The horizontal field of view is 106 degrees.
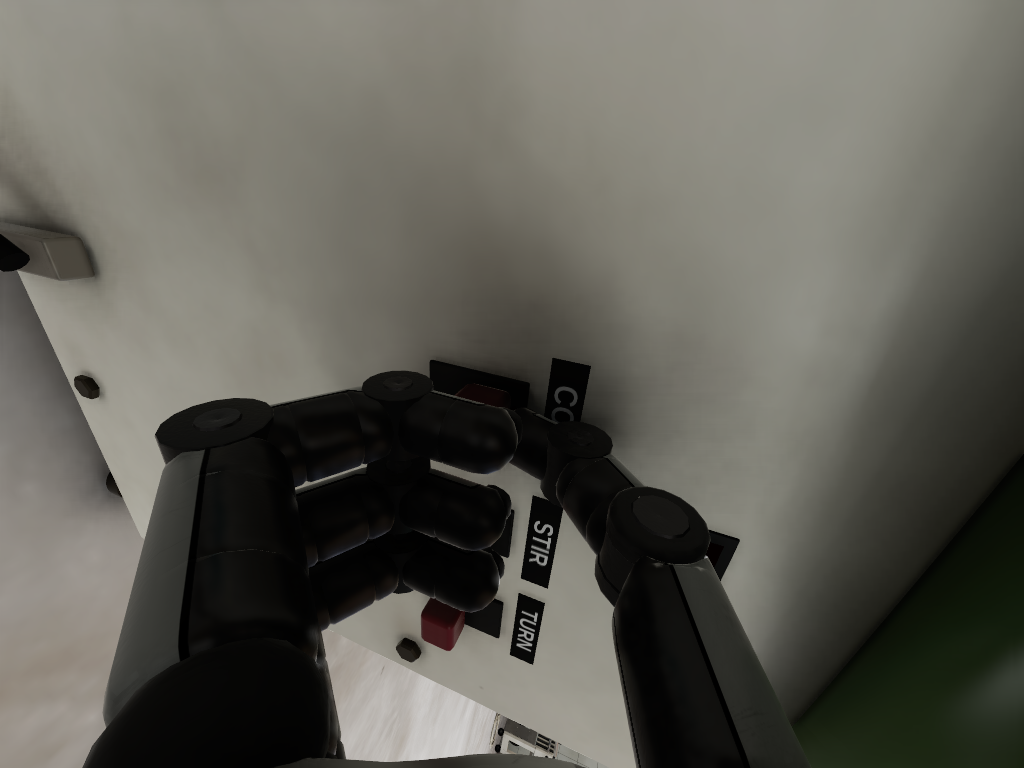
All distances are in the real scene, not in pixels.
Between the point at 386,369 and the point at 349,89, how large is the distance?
0.304 feet

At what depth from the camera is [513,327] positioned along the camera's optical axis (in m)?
0.132

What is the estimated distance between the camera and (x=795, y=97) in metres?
0.086

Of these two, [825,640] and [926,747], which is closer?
[926,747]

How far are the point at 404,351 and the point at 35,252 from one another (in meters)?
0.194

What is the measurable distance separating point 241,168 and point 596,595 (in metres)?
0.220

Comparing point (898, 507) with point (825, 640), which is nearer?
point (898, 507)

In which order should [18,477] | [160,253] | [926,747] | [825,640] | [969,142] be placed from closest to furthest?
[969,142], [926,747], [825,640], [160,253], [18,477]

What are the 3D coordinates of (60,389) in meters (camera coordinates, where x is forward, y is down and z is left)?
(0.293, 0.004, 0.339)

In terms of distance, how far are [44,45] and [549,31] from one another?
0.677ft

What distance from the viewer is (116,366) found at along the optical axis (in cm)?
22.9

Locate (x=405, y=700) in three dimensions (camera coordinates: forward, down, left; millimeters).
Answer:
(1154, 936, 315)

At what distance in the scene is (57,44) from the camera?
0.495 feet

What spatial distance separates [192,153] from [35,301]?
0.185m

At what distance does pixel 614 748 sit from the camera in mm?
207

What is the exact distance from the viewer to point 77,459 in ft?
1.024

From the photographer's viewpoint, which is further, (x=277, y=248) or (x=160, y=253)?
(x=160, y=253)

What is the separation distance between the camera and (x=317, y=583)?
0.094 metres

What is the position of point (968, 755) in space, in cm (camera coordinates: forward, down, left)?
(9.1, 8.7, -10.7)

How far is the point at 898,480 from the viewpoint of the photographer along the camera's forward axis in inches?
4.31

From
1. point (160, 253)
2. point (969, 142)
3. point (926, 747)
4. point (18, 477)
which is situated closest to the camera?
point (969, 142)

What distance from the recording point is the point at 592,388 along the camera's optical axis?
0.428 ft

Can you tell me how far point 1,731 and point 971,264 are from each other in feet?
2.051
